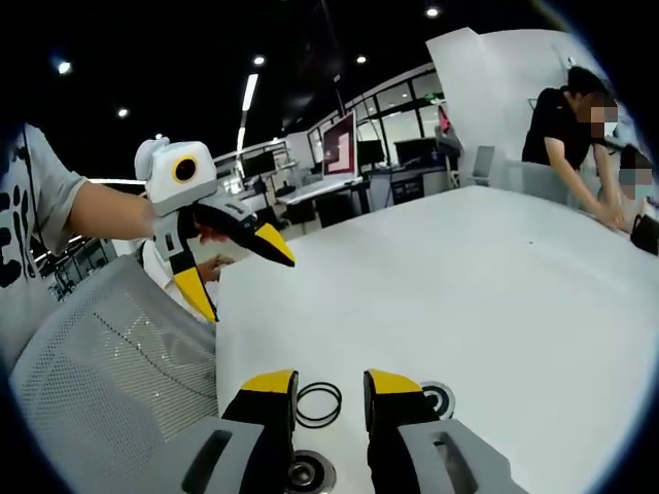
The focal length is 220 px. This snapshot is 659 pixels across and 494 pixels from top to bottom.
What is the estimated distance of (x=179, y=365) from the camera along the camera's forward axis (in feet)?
0.650

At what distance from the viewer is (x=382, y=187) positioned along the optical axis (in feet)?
6.345

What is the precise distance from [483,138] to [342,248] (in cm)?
204.5

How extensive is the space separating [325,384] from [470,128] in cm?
241.2

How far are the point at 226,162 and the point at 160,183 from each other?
190.10 inches

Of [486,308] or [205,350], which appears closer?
[486,308]

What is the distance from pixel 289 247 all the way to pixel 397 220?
0.951ft

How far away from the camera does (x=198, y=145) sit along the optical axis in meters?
0.162

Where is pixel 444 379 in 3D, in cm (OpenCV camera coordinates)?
(10.0, 10.5, 15.6)

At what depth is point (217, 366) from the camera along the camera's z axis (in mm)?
226

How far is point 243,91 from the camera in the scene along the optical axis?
235.1 centimetres

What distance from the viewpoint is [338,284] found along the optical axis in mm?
337

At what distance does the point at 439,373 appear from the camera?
0.535ft

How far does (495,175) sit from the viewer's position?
1389 mm

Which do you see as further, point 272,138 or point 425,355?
point 272,138

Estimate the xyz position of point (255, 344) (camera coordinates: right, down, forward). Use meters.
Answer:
(-0.097, 0.106, 0.254)

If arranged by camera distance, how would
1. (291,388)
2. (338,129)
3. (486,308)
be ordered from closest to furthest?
(291,388), (486,308), (338,129)

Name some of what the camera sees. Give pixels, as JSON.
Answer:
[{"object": "rings", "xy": [318, 403]}]
